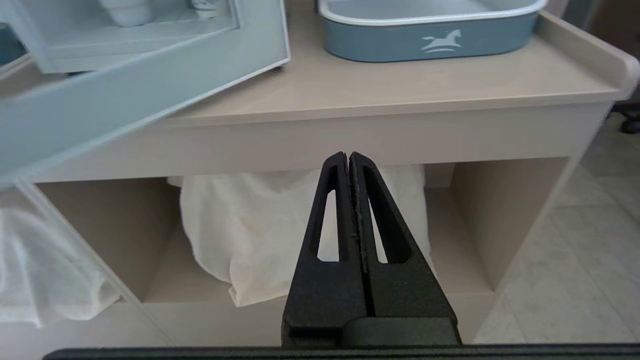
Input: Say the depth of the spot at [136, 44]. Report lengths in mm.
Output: 479 mm
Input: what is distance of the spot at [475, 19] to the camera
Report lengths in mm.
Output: 442 mm
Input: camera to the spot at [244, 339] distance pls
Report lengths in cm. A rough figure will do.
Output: 88 cm
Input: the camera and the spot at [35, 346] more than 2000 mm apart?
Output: No
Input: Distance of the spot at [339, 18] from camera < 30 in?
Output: Yes
